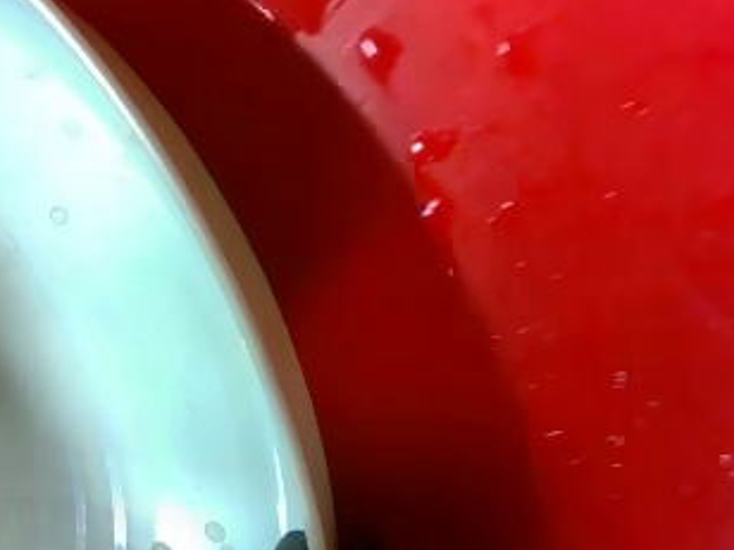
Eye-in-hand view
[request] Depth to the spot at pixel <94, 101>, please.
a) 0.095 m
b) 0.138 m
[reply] a
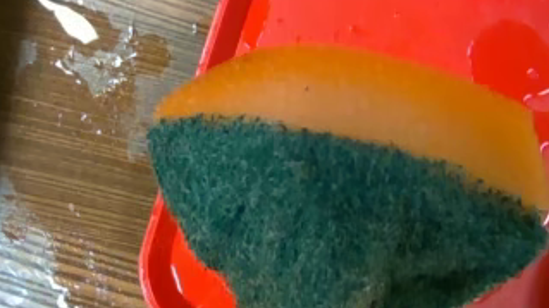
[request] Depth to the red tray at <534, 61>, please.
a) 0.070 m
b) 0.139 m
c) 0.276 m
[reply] c
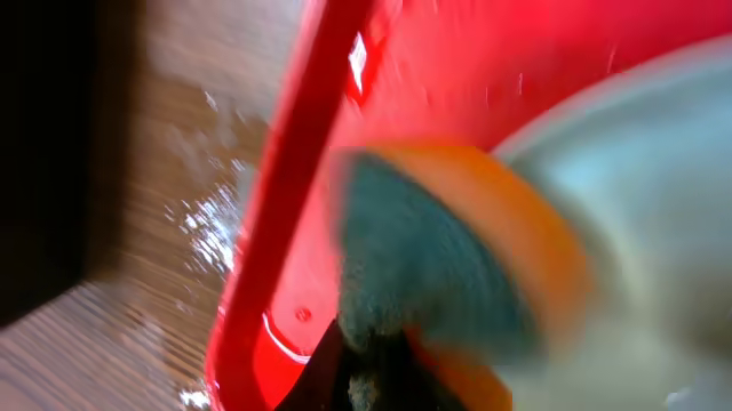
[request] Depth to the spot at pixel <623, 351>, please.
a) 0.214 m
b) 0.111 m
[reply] b
